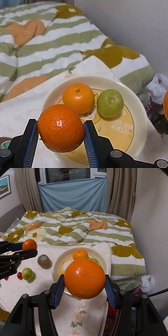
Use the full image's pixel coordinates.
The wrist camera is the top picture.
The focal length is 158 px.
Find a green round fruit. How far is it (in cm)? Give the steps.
Position in the image: (110, 103)
Endpoints: (110, 89), (110, 120)
Apparent span = 120 − 89 = 31 px
Actual span ≈ 5.6 cm
Distance from the camera = focal length × actual span ÷ apparent span = 158 × 5.6 ÷ 31 = 28.5 cm
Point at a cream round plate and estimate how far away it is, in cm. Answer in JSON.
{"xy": [137, 103], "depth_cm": 28.2}
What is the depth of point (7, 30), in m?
0.76
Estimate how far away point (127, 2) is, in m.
0.74
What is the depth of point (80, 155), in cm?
24.4
